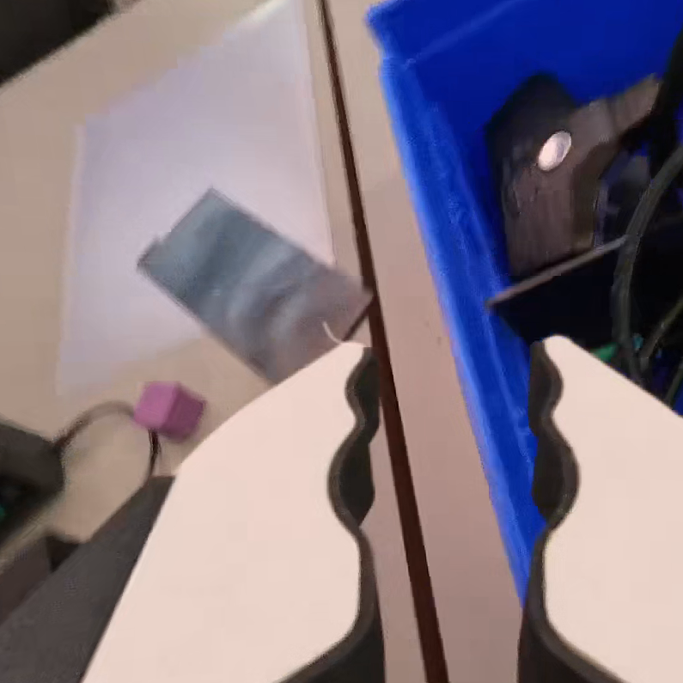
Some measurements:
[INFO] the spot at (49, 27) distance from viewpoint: 38.1 in.
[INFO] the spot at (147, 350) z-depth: 18.3 in.
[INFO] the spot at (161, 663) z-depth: 2.7 in.
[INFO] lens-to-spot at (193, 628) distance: 2.9 in.
